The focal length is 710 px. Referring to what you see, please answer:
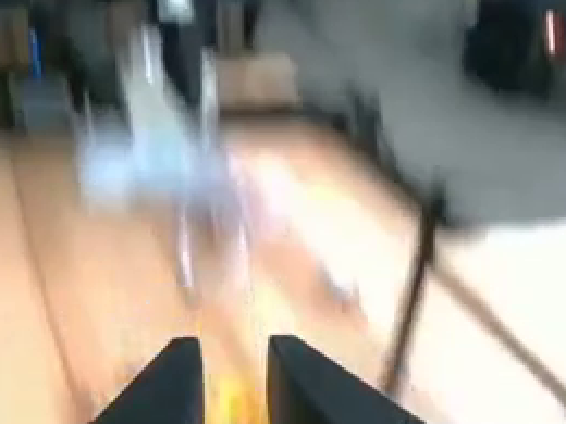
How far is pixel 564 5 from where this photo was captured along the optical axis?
134.84 inches

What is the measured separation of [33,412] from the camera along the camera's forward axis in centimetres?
39.7

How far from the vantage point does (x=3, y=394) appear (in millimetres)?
404

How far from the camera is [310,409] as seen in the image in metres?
0.084

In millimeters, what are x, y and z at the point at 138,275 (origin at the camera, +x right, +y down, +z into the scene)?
(-112, 49, 534)

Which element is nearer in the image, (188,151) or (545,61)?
(188,151)

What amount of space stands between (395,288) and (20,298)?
285 mm

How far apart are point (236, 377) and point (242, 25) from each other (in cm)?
23.3

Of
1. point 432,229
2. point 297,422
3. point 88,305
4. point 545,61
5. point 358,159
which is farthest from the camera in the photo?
point 545,61

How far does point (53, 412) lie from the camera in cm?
40.0

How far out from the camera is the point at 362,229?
2.093 feet

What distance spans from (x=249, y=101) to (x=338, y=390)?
749mm

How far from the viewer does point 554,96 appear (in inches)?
141.44

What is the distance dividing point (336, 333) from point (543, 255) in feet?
0.622

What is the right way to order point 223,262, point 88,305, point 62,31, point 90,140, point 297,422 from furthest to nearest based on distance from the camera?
1. point 90,140
2. point 223,262
3. point 88,305
4. point 62,31
5. point 297,422

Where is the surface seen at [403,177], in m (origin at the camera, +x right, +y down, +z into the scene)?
(0.114, -0.033, 0.716)

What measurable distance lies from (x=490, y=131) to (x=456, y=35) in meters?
1.176

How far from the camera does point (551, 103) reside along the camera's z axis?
11.688ft

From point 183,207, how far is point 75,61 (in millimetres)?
231

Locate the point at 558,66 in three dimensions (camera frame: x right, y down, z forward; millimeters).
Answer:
(1251, -666, 3510)

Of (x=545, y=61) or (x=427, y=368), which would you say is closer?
(x=427, y=368)

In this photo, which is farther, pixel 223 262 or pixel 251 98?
pixel 251 98

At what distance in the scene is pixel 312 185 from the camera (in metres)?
0.701
